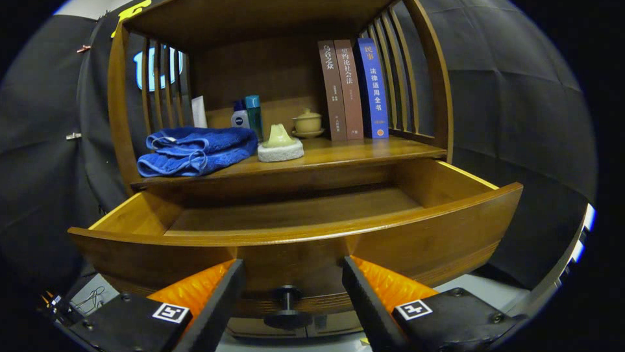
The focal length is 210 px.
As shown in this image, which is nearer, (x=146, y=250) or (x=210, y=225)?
(x=146, y=250)

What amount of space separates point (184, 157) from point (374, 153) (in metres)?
0.289

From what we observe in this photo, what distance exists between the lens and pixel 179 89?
432 mm

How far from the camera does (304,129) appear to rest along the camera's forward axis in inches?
20.11

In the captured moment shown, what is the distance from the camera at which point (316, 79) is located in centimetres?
55.8

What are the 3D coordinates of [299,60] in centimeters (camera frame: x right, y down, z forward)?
(-2.9, -38.6, 53.4)

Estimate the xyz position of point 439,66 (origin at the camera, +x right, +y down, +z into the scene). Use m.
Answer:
(0.208, -0.197, 0.247)

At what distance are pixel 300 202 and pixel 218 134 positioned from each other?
8.47 inches

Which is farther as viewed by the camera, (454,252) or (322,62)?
(322,62)

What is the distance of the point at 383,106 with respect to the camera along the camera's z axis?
1.388ft

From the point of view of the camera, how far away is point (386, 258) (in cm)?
14.3

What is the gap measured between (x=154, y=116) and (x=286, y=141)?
0.319m

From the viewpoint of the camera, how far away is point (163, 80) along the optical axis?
0.373m

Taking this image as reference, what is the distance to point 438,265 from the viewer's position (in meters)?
0.155

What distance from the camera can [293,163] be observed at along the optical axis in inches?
11.80

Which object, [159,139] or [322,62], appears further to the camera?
[322,62]

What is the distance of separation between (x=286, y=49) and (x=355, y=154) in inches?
18.09

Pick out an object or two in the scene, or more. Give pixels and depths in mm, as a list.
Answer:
- folded blue towel (195, 150): 290 mm
- countertop (353, 152): 327 mm
- saucer (310, 134): 512 mm
